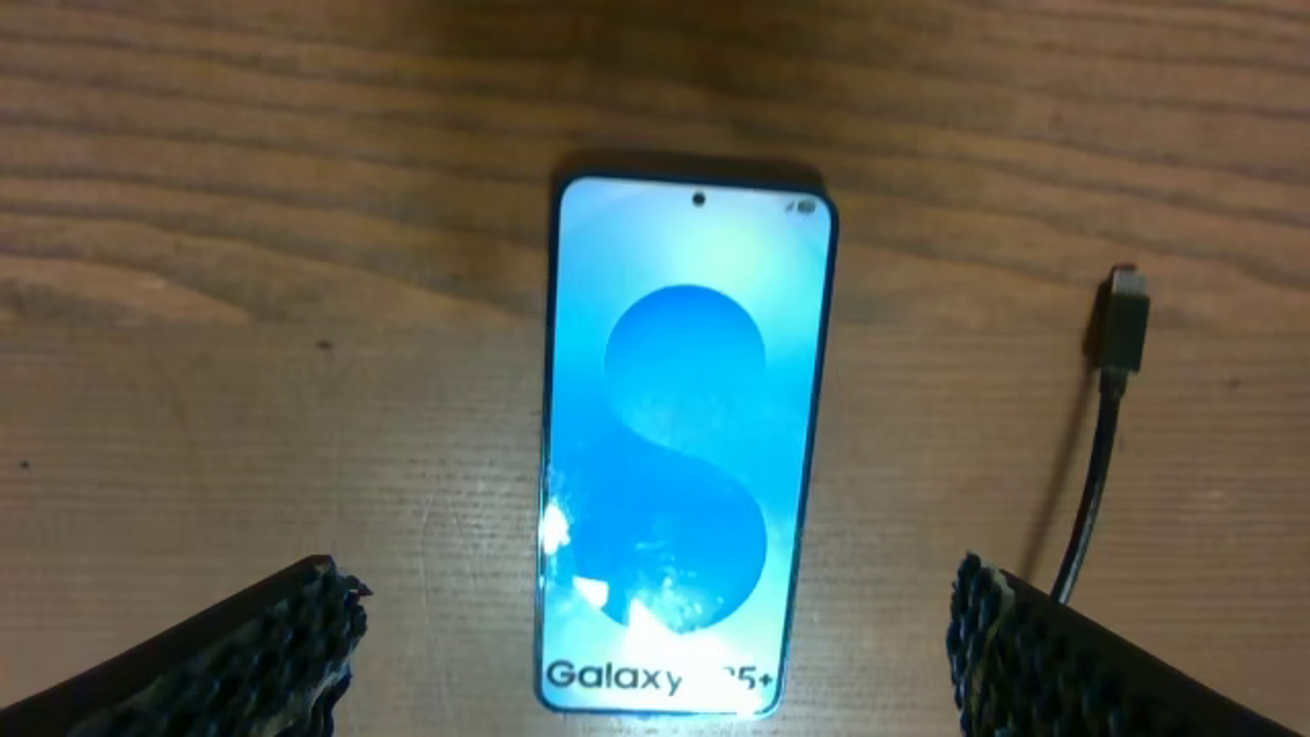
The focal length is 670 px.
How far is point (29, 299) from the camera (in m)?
0.173
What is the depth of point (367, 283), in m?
0.178
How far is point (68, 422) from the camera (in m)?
0.180
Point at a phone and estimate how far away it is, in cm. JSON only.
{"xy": [692, 256], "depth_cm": 17.4}
